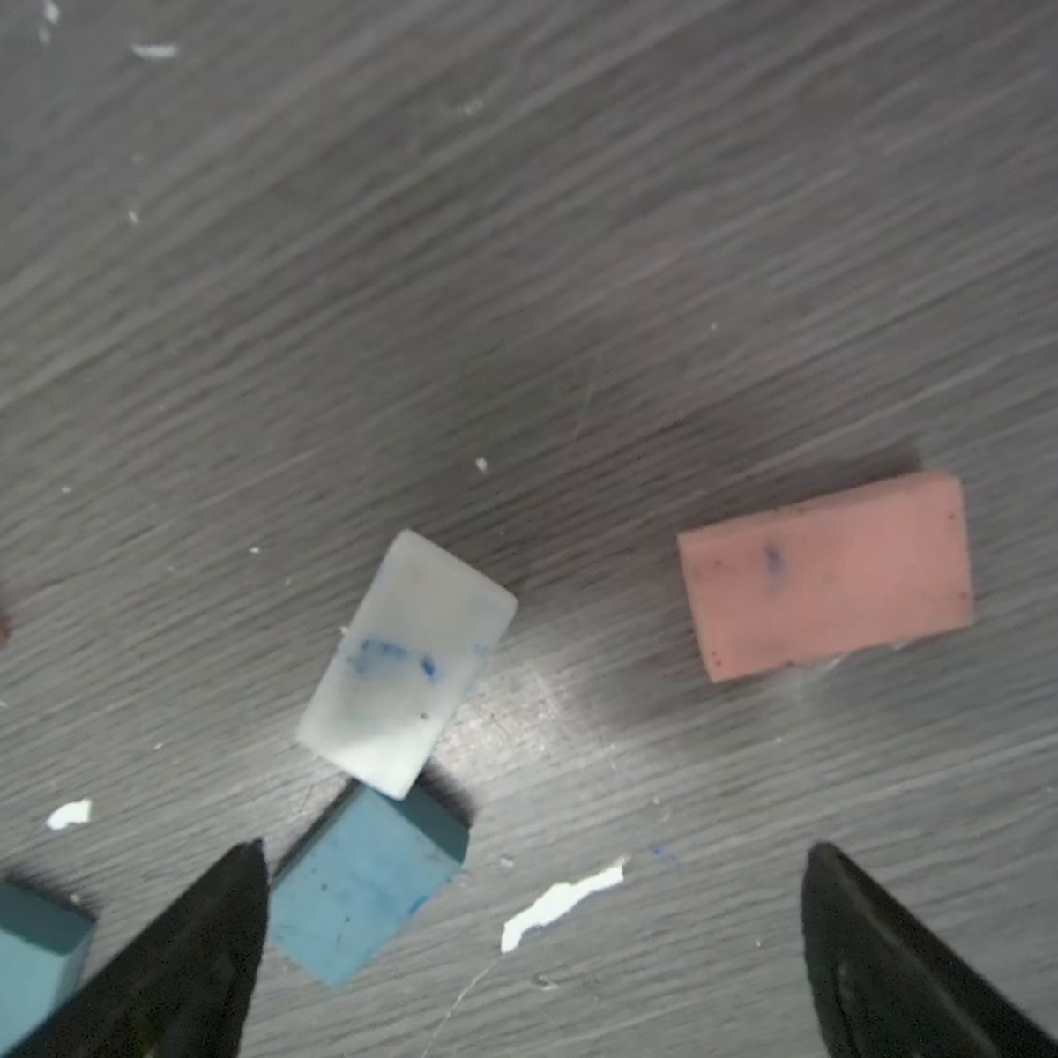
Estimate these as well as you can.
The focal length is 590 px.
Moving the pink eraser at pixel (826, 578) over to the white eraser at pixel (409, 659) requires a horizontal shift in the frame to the left.
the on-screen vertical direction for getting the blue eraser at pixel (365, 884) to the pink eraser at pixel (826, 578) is up
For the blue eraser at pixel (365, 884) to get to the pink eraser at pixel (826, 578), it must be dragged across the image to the right.
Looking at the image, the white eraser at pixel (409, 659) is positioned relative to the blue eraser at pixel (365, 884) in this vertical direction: up.
